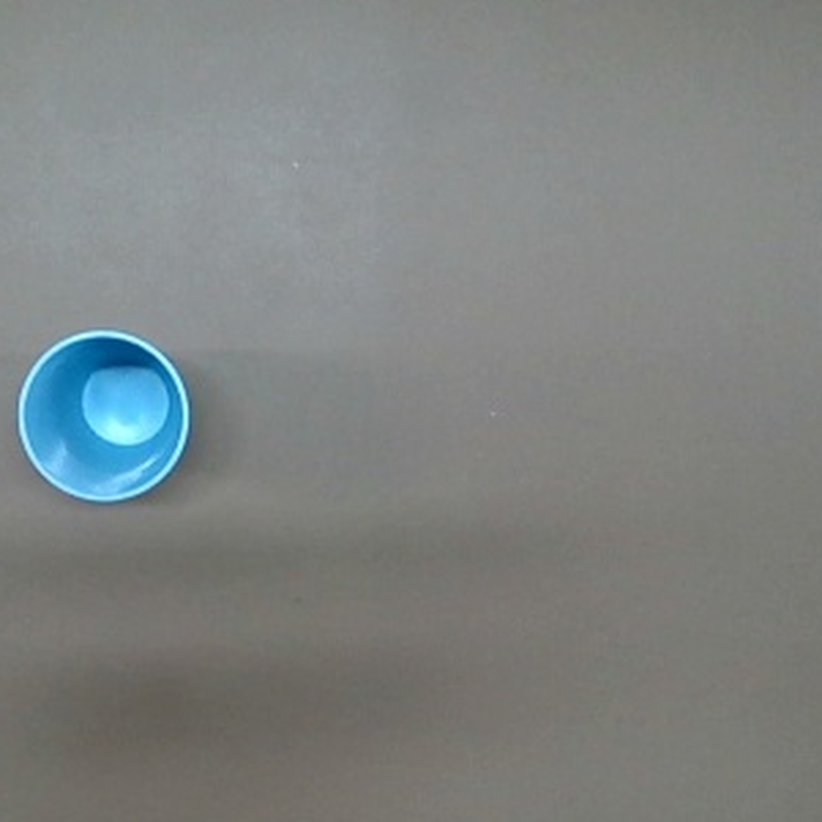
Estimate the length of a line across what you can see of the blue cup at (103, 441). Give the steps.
Actual span ≈ 9.0 cm
Edges: (103, 331), (103, 501)
Span in pixels = 501 - 331 = 170 px
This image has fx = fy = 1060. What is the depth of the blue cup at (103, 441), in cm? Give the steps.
Distance from the camera = focal length × actual span / span in pixels = 1060 × 9.0 / 170 = 56.1 cm
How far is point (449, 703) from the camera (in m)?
0.632
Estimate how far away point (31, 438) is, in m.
0.547
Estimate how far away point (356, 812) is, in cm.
64.2
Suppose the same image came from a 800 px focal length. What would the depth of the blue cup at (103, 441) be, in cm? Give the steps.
Distance from the camera = focal length × actual span / span in pixels = 800 × 9.0 / 170 = 42.4 cm
